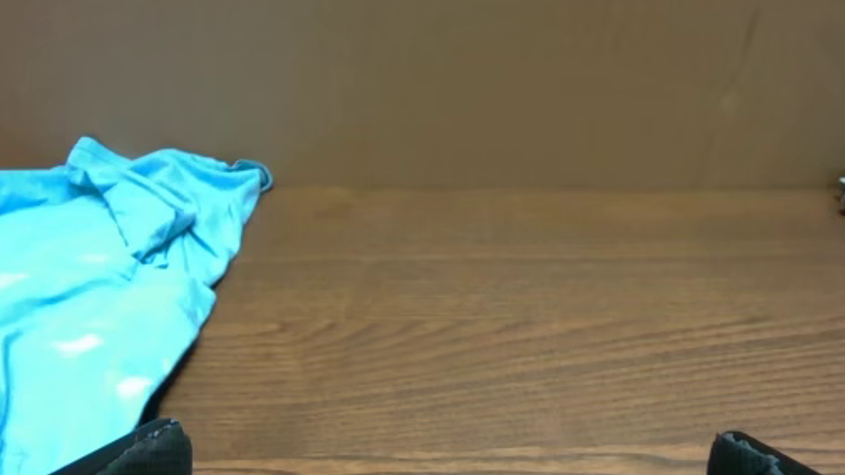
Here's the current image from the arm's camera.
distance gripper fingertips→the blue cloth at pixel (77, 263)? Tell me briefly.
39.7 centimeters from the fingertips.
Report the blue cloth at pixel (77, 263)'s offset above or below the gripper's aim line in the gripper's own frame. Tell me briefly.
Go 10.1 centimeters down.
